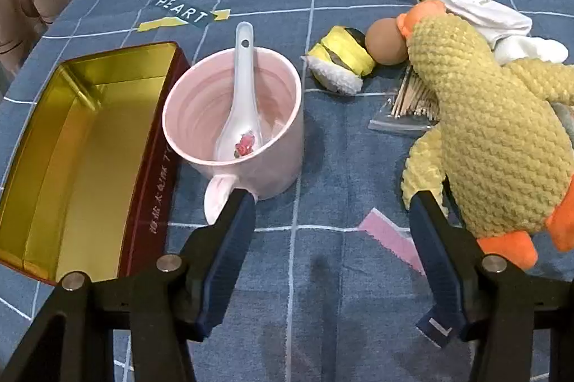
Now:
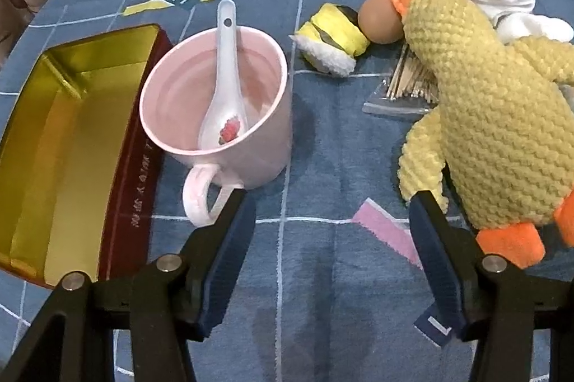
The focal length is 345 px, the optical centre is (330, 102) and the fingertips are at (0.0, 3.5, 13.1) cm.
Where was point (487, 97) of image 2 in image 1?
[484, 115]
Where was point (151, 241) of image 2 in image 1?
[167, 247]
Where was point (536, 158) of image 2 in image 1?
[528, 171]
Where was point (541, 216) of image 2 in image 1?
[534, 224]
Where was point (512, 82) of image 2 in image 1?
[507, 101]
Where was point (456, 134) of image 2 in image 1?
[455, 149]
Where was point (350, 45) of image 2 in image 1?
[358, 65]
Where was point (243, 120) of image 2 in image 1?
[258, 135]
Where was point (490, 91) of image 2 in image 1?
[487, 109]
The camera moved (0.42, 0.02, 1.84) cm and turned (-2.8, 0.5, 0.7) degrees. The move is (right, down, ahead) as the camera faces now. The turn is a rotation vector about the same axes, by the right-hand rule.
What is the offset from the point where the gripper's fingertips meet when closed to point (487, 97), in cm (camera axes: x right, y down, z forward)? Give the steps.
Same point in image 1: (484, 115)
Lens distortion: too large to triangulate
Depth by eye ~ 18.9 cm
Right of the camera ~ 9.3 cm
Down from the camera ~ -0.3 cm
From the fingertips = (right, down, depth) - fingertips = (9.3, -0.3, 18.9) - (0.0, 3.5, 13.1) = (9.3, -3.8, 5.8) cm
If I closed now, would that point be between the fingertips? no
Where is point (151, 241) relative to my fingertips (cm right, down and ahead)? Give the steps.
Same point in image 1: (167, 247)
Lens distortion: too large to triangulate
Depth by eye ~ 21.9 cm
Right of the camera ~ -13.5 cm
Down from the camera ~ 10.4 cm
From the fingertips = (right, down, depth) - fingertips = (-13.5, 10.4, 21.9) - (0.0, 3.5, 13.1) = (-13.5, 6.9, 8.8) cm
If I closed now, would that point be between the fingertips? no
